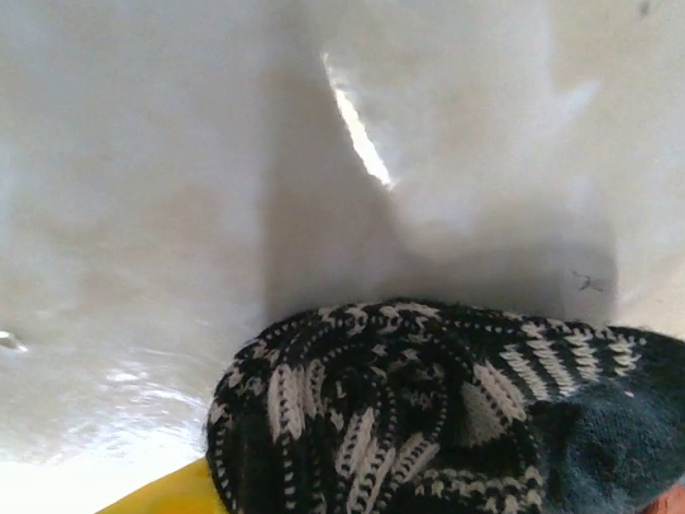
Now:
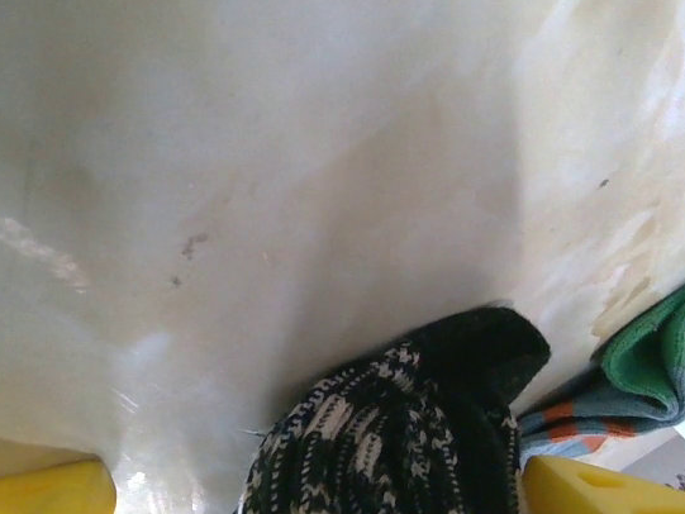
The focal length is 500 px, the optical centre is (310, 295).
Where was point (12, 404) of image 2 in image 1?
[448, 136]
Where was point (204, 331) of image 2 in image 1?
[624, 95]
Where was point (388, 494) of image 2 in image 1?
moved
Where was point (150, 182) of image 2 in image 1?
out of view
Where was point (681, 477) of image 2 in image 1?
out of view
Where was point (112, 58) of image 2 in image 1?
out of view
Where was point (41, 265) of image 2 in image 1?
out of view
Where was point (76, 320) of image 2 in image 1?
[549, 36]
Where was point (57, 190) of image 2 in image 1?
out of view
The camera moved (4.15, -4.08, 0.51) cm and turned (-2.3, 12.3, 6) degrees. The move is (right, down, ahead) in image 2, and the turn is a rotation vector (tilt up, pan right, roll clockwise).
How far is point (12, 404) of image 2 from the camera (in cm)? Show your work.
Same point in image 1: (448, 136)
Lens distortion: small
Without the rotation = (448, 136) rotated by (2.3, -12.3, -6) degrees = (321, 111)
Shift in x = 321 - 12 = 309 px
Pixels from centre = 321 - 310 = 11 px
Depth = (focal length * move right - pixels from centre * move ahead) / shift = (500 * 4.15 - 11 * 0.51) / 309 = (2075 - 5.61) / 309 = 2069.39 / 309 = 6.7 cm
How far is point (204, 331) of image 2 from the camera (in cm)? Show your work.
Same point in image 1: (624, 95)
Lens distortion: small
Without the rotation = (624, 95) rotated by (2.3, -12.3, -6) degrees = (473, 68)
Shift in x = 473 - 204 = 269 px
Pixels from centre = 473 - 310 = 163 px
Depth = (focal length * move right - pixels from centre * move ahead) / shift = (500 * 4.15 - 163 * 0.51) / 269 = (2075 - 83.13) / 269 = 1991.87 / 269 = 7.4 cm
